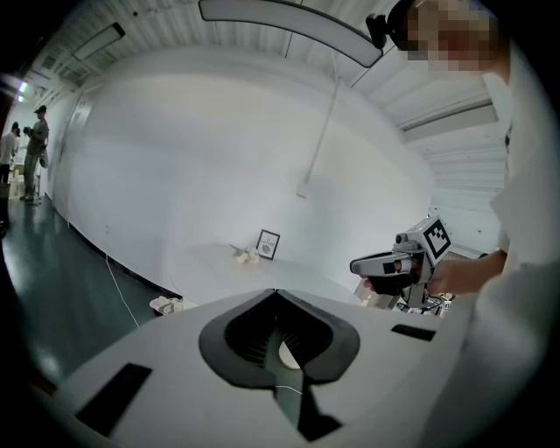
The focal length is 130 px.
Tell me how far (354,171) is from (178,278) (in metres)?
1.432

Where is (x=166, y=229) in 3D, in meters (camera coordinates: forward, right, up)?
(0.887, -0.920, -0.047)

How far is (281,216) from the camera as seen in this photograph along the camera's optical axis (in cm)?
101.2

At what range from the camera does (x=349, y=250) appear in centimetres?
115.9

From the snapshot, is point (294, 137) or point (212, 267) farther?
point (294, 137)

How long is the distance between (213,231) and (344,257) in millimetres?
1170

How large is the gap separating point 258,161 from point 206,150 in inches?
16.12

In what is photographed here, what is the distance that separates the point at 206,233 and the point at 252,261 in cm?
44.7

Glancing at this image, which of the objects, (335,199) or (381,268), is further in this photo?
(335,199)

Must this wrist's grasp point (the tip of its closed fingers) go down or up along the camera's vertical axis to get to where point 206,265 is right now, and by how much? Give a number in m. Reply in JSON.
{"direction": "down", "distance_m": 0.163}

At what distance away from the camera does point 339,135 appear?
0.977 meters

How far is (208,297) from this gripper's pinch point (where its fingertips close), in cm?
47.9

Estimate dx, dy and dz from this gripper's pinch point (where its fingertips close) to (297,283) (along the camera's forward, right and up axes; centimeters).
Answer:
(66.4, 10.2, -31.4)

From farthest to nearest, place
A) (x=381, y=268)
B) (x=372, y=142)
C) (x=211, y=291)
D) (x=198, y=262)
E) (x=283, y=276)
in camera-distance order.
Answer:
(x=372, y=142) > (x=283, y=276) > (x=198, y=262) > (x=211, y=291) > (x=381, y=268)

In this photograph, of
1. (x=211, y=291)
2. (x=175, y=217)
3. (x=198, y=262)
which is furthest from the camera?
(x=175, y=217)

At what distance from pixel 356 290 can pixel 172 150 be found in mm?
2208

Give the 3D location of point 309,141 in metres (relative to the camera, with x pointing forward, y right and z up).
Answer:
(0.952, 0.243, 0.670)

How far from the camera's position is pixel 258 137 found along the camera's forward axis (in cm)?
89.3

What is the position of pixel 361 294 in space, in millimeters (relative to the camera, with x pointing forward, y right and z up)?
(1212, 907, -777)

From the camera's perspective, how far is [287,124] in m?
0.905

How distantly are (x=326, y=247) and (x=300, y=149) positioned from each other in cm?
85.0

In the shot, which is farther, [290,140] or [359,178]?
[359,178]

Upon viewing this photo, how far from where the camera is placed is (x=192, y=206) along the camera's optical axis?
89.8 cm

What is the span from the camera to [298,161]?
38.05 inches

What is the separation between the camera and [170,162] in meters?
0.811

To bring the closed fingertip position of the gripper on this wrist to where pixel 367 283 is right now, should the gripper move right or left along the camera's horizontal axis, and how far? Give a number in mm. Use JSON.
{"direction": "right", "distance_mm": 170}

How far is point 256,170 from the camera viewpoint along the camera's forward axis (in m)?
0.932
